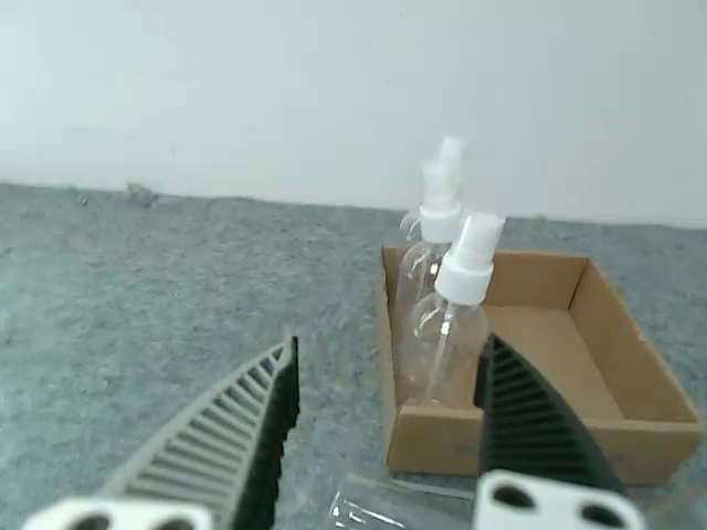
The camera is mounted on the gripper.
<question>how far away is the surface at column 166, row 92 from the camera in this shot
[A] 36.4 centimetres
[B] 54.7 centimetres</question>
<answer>B</answer>
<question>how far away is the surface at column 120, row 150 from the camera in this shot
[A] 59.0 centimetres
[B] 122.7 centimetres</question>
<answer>A</answer>
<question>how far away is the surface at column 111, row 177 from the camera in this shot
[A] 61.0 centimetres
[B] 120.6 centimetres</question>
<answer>A</answer>
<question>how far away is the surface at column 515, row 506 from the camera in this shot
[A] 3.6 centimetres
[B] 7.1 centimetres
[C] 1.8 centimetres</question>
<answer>B</answer>
